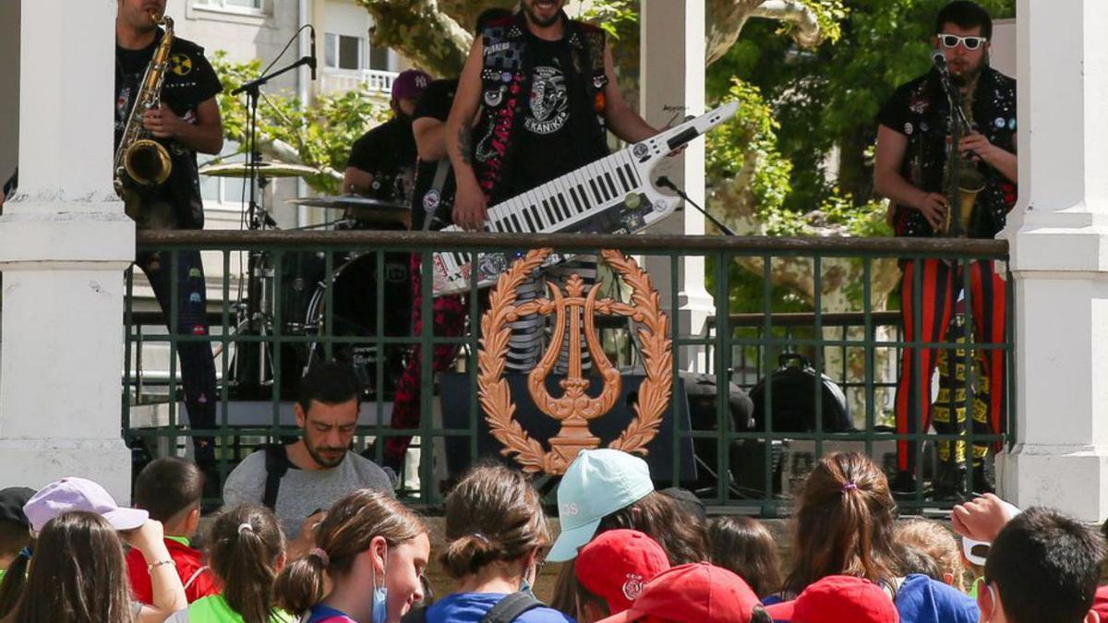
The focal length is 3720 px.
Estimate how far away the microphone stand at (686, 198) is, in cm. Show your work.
Opposite edges: (657, 177), (735, 235)
Actual size: about 41.7 cm
Size in pixels = sqrt((735 - 657)^2 + (235 - 177)^2) = 97 px
Distance = focal length * actual size / size in pixels = 3720 * 41.7 / 97 = 1599.2 cm
